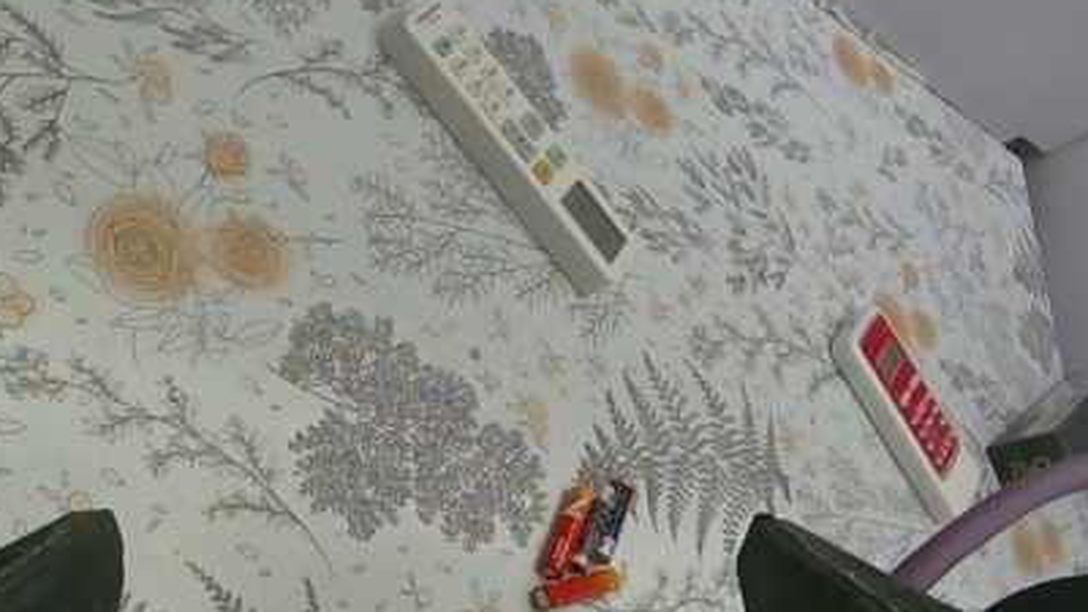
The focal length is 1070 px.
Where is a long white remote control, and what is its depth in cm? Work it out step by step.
Location: (447, 63)
Opposite edges: (408, 12), (617, 274)
Size in the image = √((617 - 408)² + (274 - 12)²) = 335 px
Real size ≈ 14.6 cm
Distance = focal length · real size / size in the image = 1070 · 14.6 / 335 = 46.6 cm
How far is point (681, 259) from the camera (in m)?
0.55
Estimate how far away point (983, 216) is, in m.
0.81
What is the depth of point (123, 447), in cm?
34.0
